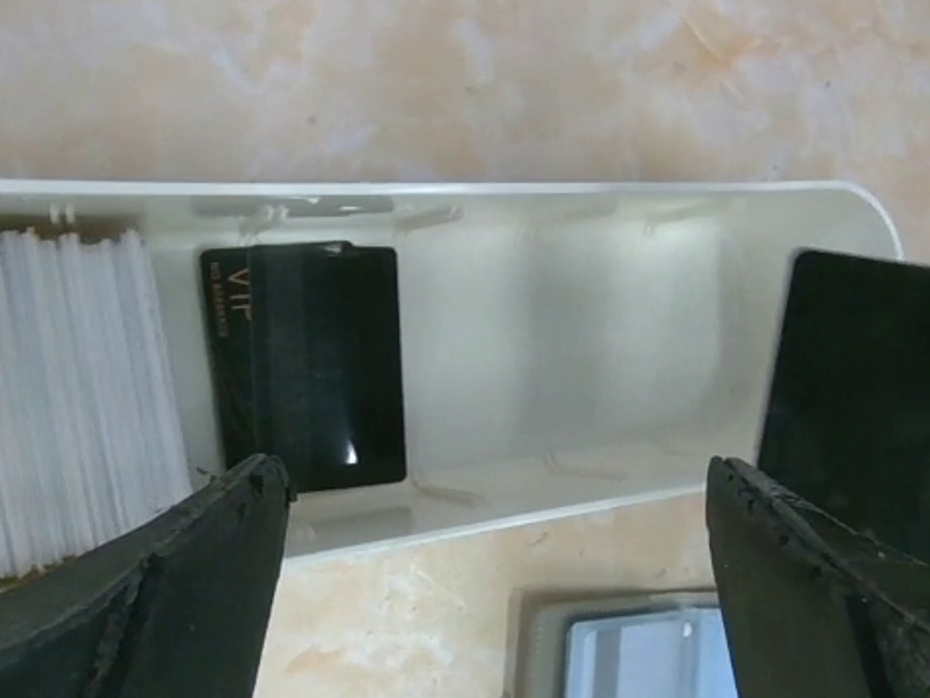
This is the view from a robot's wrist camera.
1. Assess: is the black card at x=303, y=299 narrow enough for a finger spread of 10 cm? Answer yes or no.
Yes
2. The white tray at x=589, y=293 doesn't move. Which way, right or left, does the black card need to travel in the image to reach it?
right
